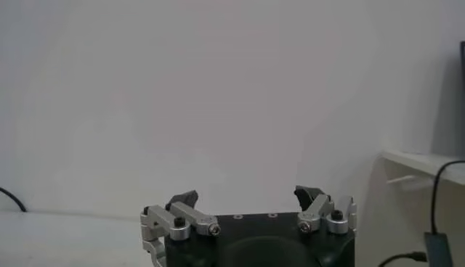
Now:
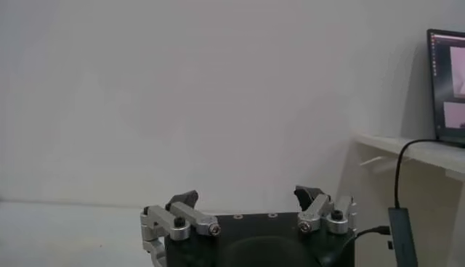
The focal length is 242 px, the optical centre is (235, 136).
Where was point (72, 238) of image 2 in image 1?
[97, 253]
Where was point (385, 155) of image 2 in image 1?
[416, 174]
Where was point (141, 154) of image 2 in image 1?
[163, 169]
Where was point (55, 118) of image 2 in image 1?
[82, 132]
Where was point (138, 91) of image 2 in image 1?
[162, 107]
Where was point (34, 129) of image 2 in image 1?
[62, 143]
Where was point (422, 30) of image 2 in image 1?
[453, 44]
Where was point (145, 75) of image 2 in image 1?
[169, 90]
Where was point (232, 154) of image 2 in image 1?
[254, 169]
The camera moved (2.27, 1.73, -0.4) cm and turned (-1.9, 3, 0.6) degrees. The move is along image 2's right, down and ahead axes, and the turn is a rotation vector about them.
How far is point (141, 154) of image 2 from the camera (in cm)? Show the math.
Same point in image 1: (163, 169)
Lens distortion: small
Corrected for the turn = (163, 169) rotated by (1.9, -3, -0.6) degrees = (150, 162)
Parallax in x = 150 - 141 = 9 px, too small to triangulate
Estimated depth: about 54.3 cm
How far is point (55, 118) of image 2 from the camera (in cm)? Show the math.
Same point in image 1: (82, 132)
Lens distortion: small
Corrected for the turn = (82, 132) rotated by (1.9, -3, -0.6) degrees = (63, 125)
Parallax in x = 63 - 55 = 8 px, too small to triangulate
Estimated depth: about 51.8 cm
